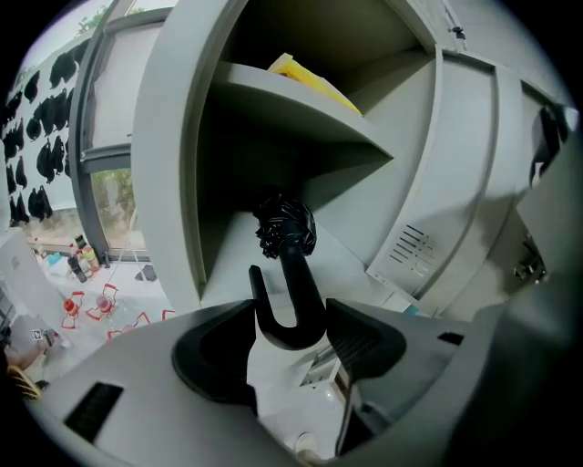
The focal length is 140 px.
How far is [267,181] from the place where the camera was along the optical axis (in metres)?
0.398

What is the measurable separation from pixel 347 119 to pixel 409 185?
133 millimetres

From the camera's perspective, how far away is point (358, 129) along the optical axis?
13.8 cm

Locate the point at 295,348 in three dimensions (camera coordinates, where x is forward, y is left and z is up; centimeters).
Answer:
(7.3, -0.3, -7.5)

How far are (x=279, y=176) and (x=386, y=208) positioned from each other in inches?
12.37

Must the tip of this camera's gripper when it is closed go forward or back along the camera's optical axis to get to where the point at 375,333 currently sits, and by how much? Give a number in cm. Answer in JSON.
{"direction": "back", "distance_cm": 6.3}

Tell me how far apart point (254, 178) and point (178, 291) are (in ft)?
1.141

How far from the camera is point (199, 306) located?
123 millimetres

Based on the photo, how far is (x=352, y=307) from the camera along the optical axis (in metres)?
0.070

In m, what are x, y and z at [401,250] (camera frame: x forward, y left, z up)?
(0.182, -0.172, -0.028)

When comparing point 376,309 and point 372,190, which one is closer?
point 376,309

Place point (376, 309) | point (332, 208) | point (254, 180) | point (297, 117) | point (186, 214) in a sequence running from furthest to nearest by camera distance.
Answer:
1. point (254, 180)
2. point (332, 208)
3. point (297, 117)
4. point (186, 214)
5. point (376, 309)

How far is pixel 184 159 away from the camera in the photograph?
0.070 m

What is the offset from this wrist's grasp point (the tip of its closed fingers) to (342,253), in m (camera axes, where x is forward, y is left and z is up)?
(0.157, -0.096, 0.012)

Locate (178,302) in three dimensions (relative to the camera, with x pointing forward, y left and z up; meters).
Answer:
(0.112, 0.120, -0.074)

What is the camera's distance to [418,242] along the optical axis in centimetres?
16.0

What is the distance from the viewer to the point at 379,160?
0.671 feet

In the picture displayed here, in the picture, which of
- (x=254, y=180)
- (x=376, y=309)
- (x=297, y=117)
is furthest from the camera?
(x=254, y=180)

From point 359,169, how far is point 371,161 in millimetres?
29

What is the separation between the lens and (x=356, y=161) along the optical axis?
24.7cm

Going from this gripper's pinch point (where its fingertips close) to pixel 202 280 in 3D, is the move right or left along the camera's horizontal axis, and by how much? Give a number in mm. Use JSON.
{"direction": "left", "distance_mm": 110}

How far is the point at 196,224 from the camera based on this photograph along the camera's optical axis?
0.358ft

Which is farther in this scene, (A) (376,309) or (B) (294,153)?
(B) (294,153)

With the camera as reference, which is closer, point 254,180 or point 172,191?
point 172,191

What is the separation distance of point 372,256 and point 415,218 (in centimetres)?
10.2

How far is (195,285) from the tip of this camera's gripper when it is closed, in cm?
10.3

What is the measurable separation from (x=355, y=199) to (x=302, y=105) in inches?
7.94
